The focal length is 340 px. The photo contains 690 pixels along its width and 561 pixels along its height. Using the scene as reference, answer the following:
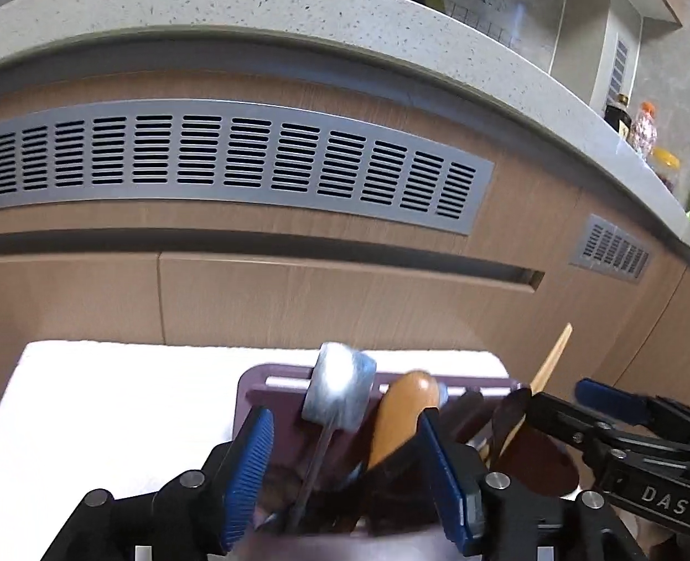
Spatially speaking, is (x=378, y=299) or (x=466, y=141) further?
(x=378, y=299)

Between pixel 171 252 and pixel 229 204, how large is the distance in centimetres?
6.9

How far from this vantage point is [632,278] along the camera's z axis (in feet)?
1.54

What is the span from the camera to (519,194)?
32.0 centimetres

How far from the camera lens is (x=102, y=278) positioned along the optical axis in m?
0.25

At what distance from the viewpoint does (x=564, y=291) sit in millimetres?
422

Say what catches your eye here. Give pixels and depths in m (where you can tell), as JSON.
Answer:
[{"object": "orange-handled utensil", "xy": [399, 420], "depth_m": 0.157}, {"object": "metal ladle", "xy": [339, 391], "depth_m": 0.161}, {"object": "white towel", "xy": [109, 420], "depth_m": 0.204}, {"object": "dark purple utensil holder", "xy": [341, 552]}]

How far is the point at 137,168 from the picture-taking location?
21.6 centimetres

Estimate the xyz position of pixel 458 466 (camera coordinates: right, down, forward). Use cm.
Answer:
(3.2, 5.0, 8.0)

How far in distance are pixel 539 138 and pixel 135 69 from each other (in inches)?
14.35

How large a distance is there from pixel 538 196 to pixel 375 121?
203mm

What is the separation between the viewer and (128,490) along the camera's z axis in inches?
6.40

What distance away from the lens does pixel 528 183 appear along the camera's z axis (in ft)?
1.03

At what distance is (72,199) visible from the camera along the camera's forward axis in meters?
0.21

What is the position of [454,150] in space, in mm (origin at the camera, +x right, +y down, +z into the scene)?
(96, -118, 279)

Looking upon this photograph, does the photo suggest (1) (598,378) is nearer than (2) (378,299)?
No

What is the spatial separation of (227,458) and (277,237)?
8.86 inches

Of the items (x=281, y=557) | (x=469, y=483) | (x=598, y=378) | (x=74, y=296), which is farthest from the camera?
(x=598, y=378)
